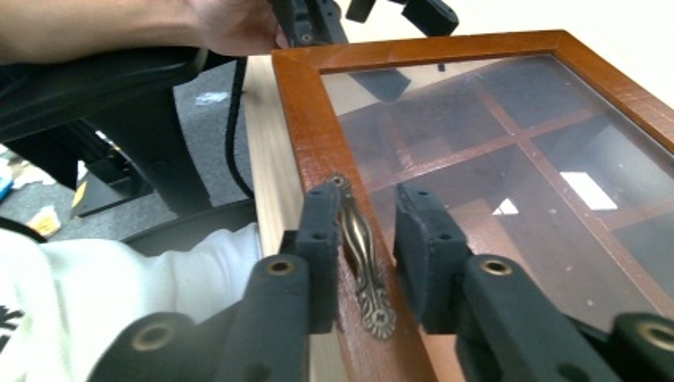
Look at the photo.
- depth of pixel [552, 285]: 0.13 metres
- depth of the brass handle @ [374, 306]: 0.09 metres
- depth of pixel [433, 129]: 0.19 metres
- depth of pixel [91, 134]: 1.24 metres
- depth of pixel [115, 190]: 1.37 metres
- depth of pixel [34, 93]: 0.32 metres
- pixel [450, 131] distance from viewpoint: 0.19 metres
